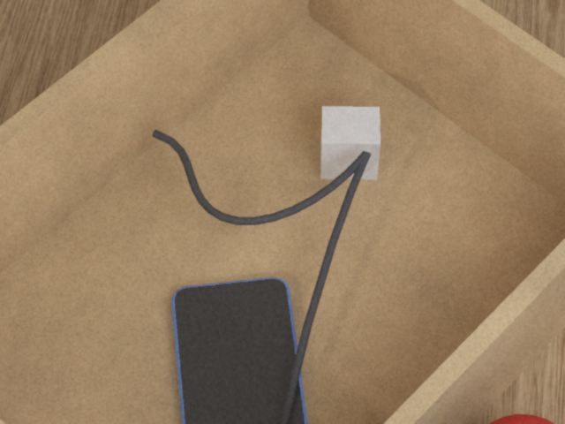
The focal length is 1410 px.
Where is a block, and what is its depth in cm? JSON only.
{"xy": [349, 140], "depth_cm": 91.6}
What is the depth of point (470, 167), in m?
0.955
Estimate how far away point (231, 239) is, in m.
0.927
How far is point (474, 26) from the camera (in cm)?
88.2
